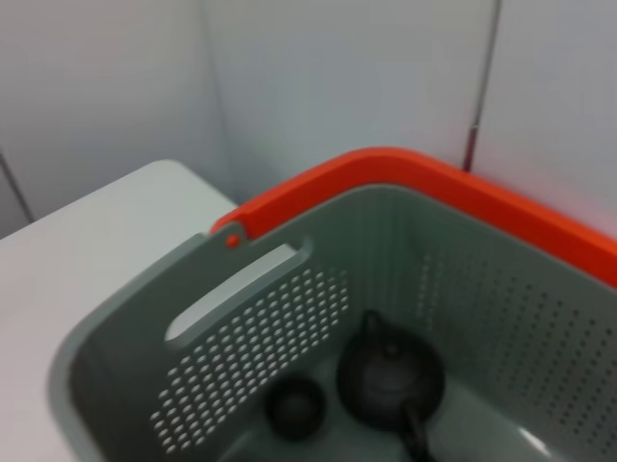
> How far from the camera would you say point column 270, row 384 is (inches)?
17.5 inches
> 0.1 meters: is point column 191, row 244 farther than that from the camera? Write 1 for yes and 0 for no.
1
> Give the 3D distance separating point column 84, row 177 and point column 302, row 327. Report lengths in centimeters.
44.1 centimeters
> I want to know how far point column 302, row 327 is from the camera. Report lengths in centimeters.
43.8 centimeters
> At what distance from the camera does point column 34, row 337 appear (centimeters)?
52.8 centimeters
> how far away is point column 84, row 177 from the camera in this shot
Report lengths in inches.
29.3 inches
